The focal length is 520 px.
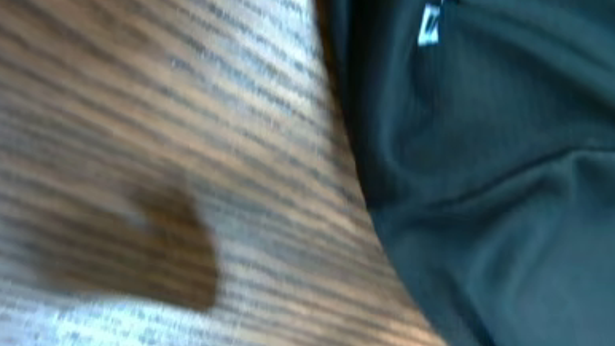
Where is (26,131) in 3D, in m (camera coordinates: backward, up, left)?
(-0.088, 0.006, 0.044)

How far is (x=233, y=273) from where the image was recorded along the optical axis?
0.352 feet

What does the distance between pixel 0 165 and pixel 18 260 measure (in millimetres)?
18

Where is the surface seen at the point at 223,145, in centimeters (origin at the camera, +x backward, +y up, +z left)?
(-9.7, 0.5, 1.5)

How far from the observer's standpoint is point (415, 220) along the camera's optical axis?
11.3 centimetres

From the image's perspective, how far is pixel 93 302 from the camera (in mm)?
102

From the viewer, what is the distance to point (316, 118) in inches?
3.90

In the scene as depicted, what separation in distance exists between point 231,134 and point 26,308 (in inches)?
1.93

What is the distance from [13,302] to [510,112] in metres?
0.104

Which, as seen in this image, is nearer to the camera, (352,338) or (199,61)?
(199,61)

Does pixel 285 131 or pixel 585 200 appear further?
pixel 585 200

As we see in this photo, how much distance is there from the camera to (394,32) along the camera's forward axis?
0.093 m

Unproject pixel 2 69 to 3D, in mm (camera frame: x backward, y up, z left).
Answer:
(-84, 16, 46)

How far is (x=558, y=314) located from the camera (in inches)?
5.38

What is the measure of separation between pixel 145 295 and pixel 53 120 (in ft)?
0.122

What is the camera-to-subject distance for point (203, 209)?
0.101m

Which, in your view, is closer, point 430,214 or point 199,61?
point 199,61

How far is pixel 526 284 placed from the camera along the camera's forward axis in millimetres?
129

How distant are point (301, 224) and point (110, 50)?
47 millimetres

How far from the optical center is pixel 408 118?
10.3cm
